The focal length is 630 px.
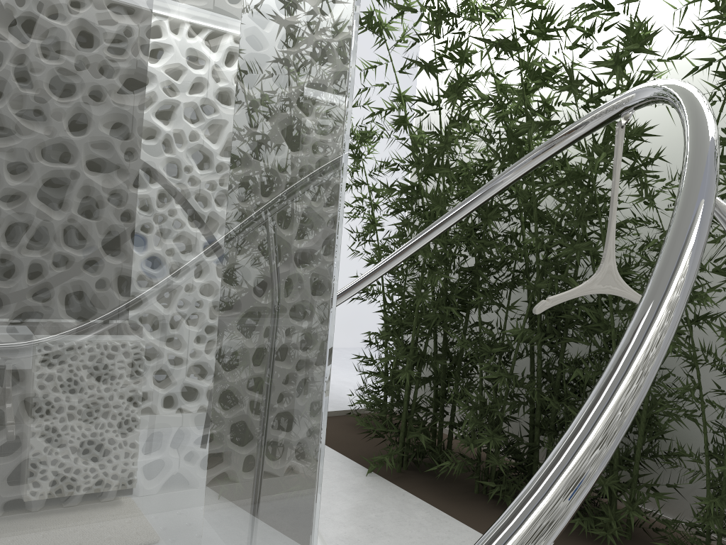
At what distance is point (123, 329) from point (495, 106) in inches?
129

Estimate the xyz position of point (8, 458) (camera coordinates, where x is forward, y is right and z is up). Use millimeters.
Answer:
(1262, -711, -372)

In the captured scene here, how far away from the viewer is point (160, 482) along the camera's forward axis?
1.44m

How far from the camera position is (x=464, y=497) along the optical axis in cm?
407

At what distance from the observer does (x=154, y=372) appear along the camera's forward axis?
4.64 ft

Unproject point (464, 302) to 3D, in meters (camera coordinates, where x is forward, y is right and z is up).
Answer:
(4.57, 0.74, -0.22)

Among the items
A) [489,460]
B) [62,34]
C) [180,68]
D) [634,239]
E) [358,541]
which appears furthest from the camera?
[489,460]

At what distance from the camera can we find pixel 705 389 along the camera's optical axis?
147 inches

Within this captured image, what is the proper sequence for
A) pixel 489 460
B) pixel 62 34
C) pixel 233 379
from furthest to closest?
pixel 489 460 → pixel 233 379 → pixel 62 34

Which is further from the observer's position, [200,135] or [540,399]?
[540,399]

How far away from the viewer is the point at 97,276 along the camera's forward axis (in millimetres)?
1333

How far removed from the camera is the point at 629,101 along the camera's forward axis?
168 cm

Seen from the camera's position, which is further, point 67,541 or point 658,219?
point 658,219

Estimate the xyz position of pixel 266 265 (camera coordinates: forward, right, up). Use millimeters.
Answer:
(1552, -237, 18)

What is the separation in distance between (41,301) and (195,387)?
0.39 metres

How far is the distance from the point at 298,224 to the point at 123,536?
823mm

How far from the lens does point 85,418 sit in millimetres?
1338

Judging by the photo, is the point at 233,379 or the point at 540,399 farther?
the point at 540,399

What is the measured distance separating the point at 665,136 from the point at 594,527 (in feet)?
7.98

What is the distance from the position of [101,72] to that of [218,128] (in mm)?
271

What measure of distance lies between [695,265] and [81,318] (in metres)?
1.16

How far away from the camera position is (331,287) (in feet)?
5.45

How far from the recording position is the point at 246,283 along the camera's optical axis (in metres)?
1.52
